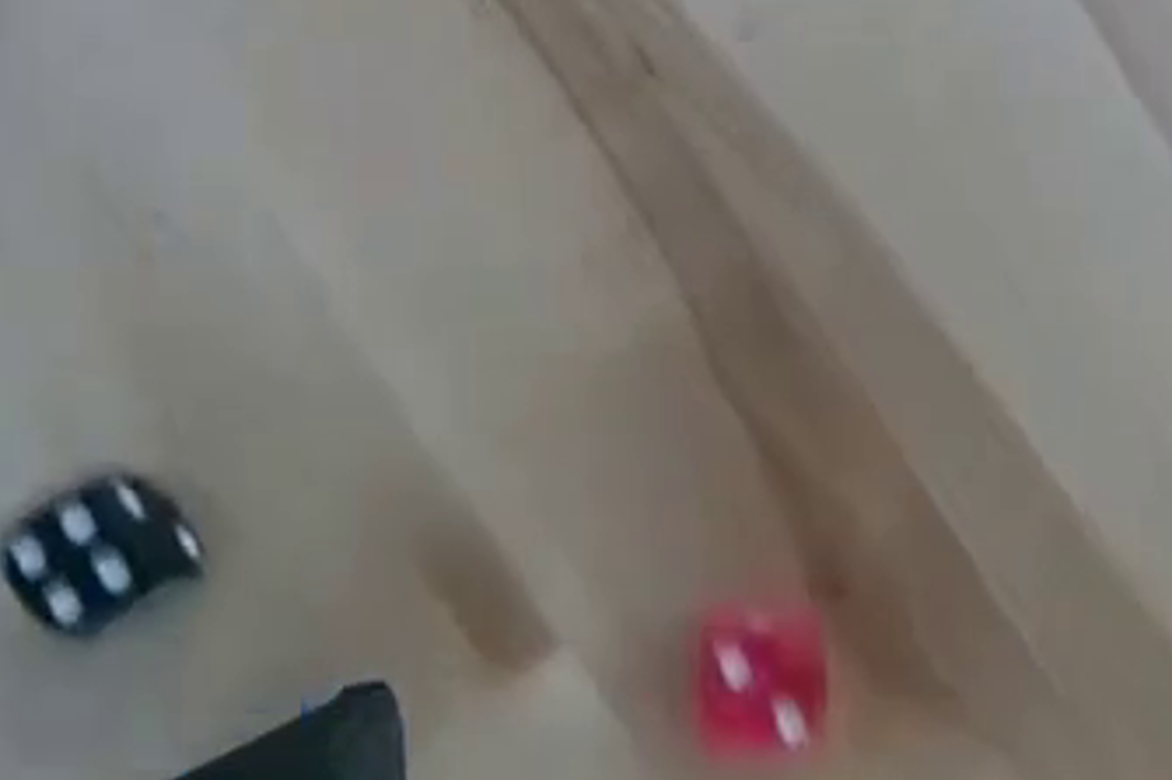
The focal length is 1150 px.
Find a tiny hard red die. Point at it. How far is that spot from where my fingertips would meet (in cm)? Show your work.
Where the fingertips would meet: pixel (848, 755), depth ≈ 10.9 cm
Tiny hard red die: pixel (757, 687), depth ≈ 12.8 cm
Ahead = object depth - fingertip depth = 12.8 - 10.9 = 1.9 cm
Right of the fingertips ≈ -0.8 cm
Down from the fingertips ≈ -0.4 cm
Total distance = √(ahead² + right² + down²) = √(1.9² + (-0.8)² + (-0.4)²) = 2.1 cm
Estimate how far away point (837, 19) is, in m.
0.128
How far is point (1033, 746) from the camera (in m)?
0.135
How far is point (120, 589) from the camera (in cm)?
11.7
